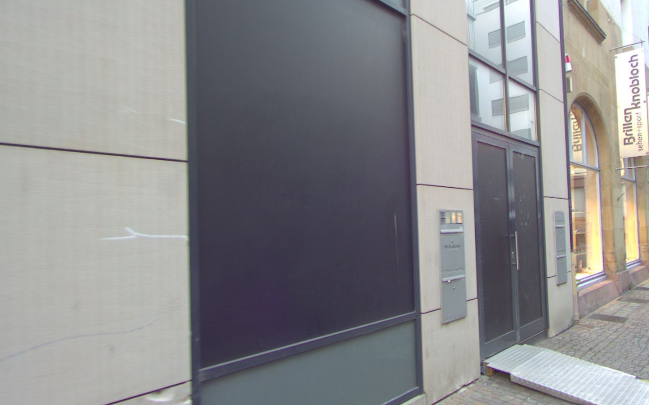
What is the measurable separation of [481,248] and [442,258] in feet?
2.64

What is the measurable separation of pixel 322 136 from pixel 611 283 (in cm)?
805

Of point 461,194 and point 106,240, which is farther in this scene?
point 461,194

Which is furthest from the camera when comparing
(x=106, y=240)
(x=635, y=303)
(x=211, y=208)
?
(x=635, y=303)

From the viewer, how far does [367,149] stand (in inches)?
123

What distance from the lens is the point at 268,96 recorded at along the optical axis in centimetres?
251

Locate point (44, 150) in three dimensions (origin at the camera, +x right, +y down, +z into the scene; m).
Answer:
(-1.09, -0.19, 1.69)

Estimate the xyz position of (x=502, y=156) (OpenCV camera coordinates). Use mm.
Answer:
(1927, -479, 4847)

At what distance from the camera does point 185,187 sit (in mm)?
2107

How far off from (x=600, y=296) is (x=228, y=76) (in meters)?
7.86

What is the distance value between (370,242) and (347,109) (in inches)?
35.3

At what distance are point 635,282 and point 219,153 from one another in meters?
10.5

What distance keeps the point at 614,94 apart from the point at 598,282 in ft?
12.8

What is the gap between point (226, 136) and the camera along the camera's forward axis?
2293 mm

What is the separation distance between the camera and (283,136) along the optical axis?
2587 mm

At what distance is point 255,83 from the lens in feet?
8.04

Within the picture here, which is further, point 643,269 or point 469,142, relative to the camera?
point 643,269

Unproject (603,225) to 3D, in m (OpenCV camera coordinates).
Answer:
(5.71, 0.45, 9.12)

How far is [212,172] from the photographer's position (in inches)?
87.8

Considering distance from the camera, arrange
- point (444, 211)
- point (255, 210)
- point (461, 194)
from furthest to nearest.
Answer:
point (461, 194)
point (444, 211)
point (255, 210)

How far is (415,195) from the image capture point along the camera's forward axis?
3572 mm

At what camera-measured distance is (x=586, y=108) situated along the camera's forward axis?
8.59 meters
